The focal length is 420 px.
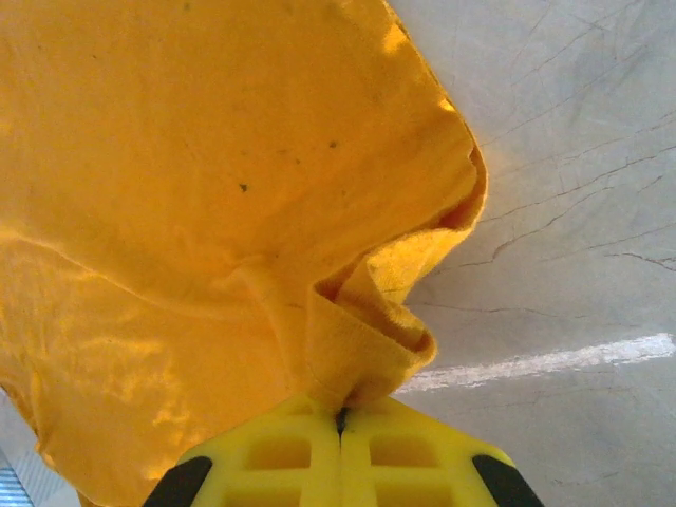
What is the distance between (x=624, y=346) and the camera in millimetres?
146

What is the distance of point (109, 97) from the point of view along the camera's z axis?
0.780ft

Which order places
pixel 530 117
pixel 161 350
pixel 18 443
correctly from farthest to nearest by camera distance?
pixel 18 443 > pixel 161 350 > pixel 530 117

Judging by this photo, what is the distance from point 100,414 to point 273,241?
28.4cm

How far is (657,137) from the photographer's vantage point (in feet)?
0.404

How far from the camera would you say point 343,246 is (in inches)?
7.27

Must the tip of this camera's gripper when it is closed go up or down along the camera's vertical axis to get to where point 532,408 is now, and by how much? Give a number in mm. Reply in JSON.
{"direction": "down", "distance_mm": 28}

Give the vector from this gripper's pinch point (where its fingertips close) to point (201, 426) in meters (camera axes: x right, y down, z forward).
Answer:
(-0.093, 0.084, 0.194)

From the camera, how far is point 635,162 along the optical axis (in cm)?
12.8

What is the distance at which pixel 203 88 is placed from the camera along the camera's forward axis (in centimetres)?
19.9

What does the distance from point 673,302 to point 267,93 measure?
172 mm

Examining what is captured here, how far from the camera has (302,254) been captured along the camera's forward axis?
0.651 feet

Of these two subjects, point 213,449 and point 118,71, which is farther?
point 118,71

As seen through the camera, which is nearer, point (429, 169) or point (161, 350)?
point (429, 169)

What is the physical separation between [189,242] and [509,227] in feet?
0.557

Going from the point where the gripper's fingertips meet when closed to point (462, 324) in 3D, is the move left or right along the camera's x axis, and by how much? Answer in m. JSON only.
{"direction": "right", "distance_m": 0.053}

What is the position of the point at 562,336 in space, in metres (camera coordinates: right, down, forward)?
(0.087, 0.031, 0.155)

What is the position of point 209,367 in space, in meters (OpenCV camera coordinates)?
(-0.079, 0.071, 0.264)

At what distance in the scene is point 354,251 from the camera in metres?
0.181

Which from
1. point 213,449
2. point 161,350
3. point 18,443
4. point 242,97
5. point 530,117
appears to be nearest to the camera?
point 213,449

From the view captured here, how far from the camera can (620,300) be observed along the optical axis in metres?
0.142

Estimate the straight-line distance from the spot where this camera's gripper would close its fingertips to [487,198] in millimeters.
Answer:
99

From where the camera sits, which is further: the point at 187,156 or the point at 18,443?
the point at 18,443

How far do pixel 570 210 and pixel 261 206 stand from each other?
133 mm

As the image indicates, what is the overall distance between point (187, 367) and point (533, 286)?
0.724 feet

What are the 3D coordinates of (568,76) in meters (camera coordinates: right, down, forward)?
(0.074, -0.056, 0.129)

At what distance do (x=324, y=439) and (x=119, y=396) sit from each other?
0.334m
